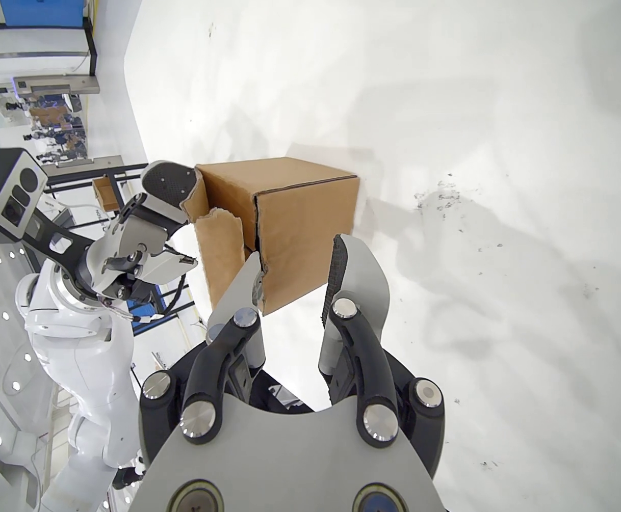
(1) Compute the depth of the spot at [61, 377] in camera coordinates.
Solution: 28.4 centimetres
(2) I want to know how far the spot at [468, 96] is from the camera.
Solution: 10.9 centimetres
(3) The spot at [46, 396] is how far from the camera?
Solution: 353.5 centimetres
